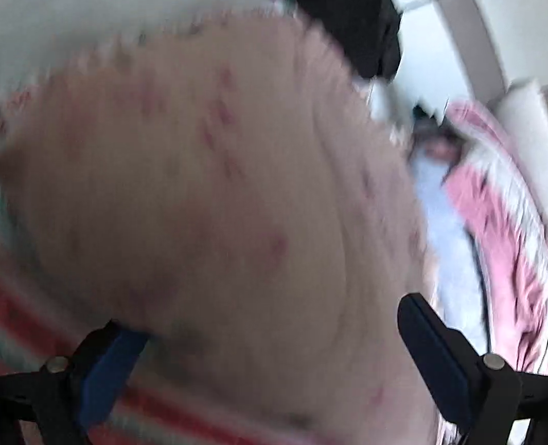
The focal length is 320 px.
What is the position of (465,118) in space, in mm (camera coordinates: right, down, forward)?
(397, -213, 546)

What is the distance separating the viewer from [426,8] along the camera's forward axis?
4.961ft

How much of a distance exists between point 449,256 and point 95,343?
26.00 inches

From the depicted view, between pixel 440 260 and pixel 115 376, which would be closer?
pixel 115 376

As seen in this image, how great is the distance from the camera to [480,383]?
6.3 cm

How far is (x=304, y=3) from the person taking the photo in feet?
1.308

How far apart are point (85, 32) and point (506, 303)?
0.788m

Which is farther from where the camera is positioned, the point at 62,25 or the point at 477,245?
the point at 477,245

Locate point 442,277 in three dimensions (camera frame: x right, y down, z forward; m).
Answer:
(0.361, 0.121, 0.607)

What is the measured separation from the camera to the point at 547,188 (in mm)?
456

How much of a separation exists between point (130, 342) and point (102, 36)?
16.9cm

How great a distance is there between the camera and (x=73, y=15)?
0.426 ft

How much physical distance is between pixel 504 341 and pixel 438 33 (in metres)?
1.903

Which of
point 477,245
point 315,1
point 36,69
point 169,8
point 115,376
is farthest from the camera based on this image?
point 477,245

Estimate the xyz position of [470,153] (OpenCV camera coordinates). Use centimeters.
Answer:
(37.5, -12.8, 51.3)

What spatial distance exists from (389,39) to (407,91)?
4.562 ft

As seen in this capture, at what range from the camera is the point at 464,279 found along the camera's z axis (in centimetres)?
58.6

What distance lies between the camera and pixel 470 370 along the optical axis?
6.8cm

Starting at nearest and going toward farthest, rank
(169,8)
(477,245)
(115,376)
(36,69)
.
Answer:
(115,376)
(36,69)
(169,8)
(477,245)

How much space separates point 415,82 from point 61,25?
7.217 feet

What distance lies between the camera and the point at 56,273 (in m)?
0.098

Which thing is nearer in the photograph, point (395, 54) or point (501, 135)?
point (501, 135)

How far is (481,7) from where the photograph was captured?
1360 millimetres
